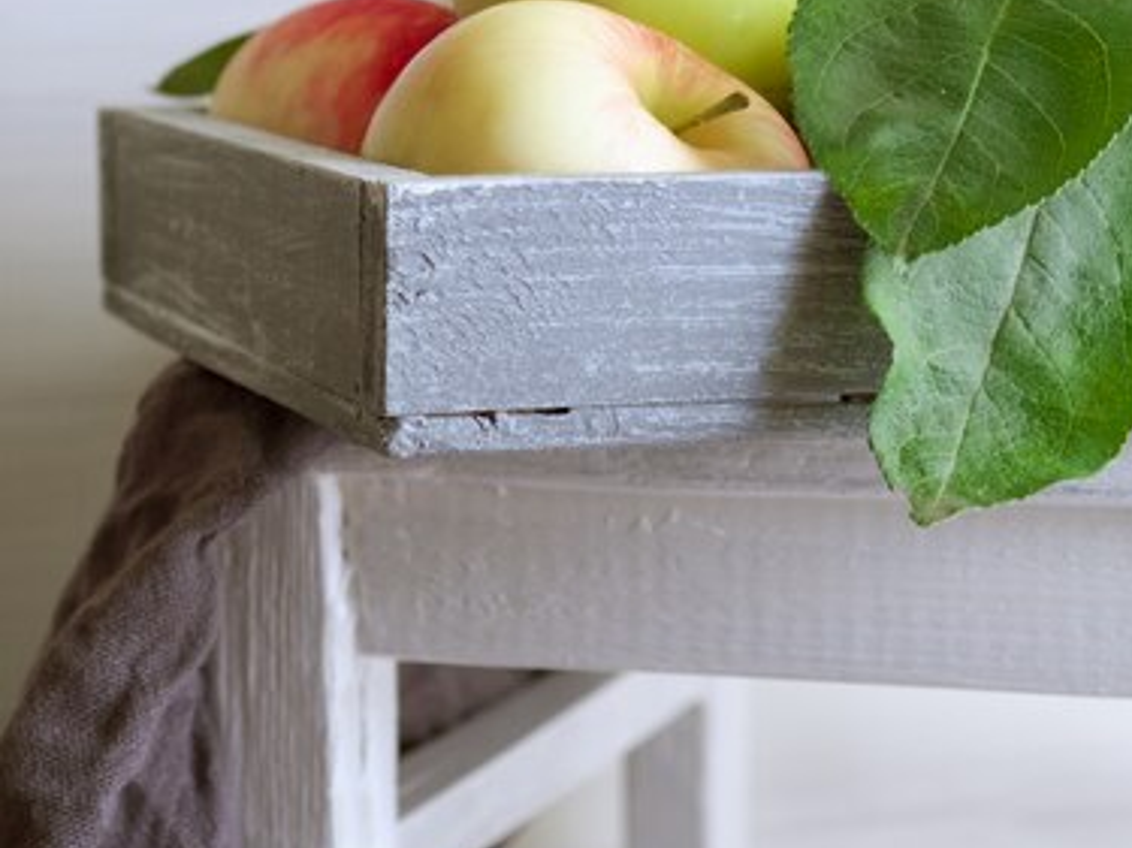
Relative to the camera, the chair leg at pixel (309, 740) sits at a depth of 0.741 m.
Physically, the pink blushed apple at pixel (575, 101) is about 0.069 m in length.
The camera is separated from the tray side panel at pixel (623, 294) by 0.657 m.
